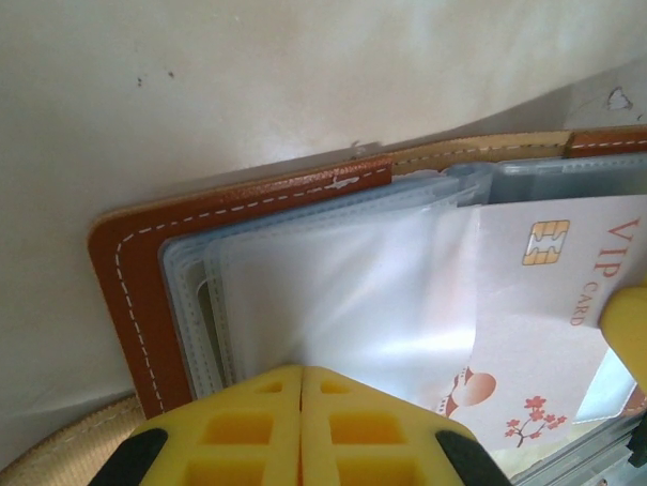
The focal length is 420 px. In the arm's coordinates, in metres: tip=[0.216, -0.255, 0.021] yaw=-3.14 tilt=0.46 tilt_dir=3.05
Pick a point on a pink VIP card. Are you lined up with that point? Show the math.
Pink VIP card: at (555, 258)
Spot straight below the gripper: (284, 358)
Offset right in the image ≈ 0.057 m
Offset up in the image ≈ 0.025 m
Image right, in the arm's axes = (cos(yaw), sin(yaw)) = (cos(-3.14), sin(-3.14)) = (-1.000, -0.002)
Image up, in the arm's axes = (-sin(yaw), cos(yaw)) = (0.002, -1.000)
Move = offset right × image right + offset up × image up = 0.057 × (-1.000, -0.002) + 0.025 × (0.002, -1.000) = (-0.057, -0.025) m
New position = tip + move = (0.216, -0.255) + (-0.057, -0.025) = (0.159, -0.280) m
Distance to move = √((-0.057)² + (-0.025)²) = 0.062 m
Lined up (within 0.02 m)? 0.062 ≥ 0.02, so no
